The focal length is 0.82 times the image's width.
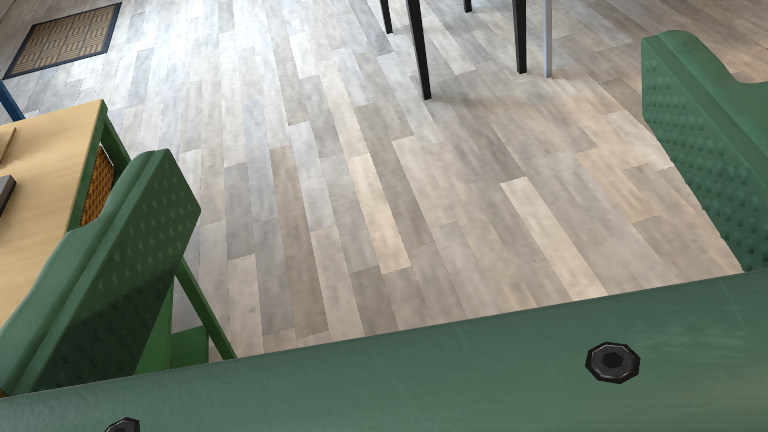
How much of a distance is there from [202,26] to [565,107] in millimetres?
2231

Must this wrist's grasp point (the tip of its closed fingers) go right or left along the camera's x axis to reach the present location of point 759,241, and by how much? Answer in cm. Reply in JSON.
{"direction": "right", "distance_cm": 5.3}

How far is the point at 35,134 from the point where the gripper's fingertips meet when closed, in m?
1.158

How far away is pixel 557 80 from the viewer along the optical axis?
8.201ft

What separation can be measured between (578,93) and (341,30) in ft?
4.431

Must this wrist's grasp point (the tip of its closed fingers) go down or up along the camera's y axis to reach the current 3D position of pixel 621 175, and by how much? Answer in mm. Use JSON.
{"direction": "up", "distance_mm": 108}

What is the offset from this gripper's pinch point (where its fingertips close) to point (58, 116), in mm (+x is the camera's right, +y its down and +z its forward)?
(-600, -162, 1008)

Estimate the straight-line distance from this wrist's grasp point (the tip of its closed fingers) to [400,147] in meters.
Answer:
2.204

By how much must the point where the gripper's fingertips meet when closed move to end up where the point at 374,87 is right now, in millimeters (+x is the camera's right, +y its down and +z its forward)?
(-45, -532, 2568)

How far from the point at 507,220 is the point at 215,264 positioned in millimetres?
934

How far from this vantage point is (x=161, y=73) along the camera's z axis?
3.223m

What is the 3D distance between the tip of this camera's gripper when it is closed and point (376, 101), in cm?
251.7

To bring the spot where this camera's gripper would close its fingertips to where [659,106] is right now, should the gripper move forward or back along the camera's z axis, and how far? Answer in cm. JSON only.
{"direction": "back", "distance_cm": 2.1}

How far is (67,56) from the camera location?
361.3 cm

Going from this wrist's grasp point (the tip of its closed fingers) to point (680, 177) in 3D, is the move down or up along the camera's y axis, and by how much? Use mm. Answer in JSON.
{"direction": "up", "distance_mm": 98}

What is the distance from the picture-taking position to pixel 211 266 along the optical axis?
2026 mm

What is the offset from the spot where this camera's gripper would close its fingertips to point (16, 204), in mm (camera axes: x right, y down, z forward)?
(-558, 3, 804)

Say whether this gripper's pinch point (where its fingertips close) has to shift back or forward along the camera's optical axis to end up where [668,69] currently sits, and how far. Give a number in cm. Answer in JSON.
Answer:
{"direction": "back", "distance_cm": 2.8}

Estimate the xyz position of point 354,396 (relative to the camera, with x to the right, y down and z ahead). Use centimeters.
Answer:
(-0.3, 1.8, 6.3)

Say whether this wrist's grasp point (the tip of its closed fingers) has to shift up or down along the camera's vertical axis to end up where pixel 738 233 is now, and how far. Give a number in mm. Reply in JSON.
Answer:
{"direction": "down", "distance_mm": 23}
